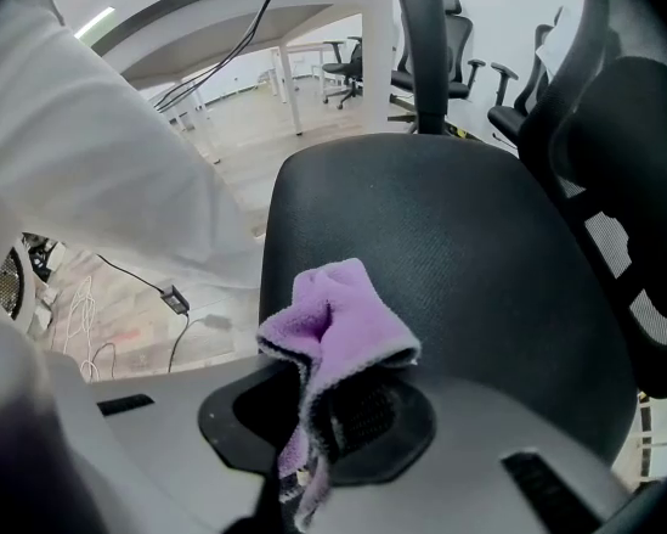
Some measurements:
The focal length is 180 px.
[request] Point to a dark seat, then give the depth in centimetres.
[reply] (458, 241), 14.6cm
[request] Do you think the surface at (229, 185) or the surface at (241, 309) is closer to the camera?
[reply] surface at (241, 309)
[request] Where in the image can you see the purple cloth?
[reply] (332, 313)
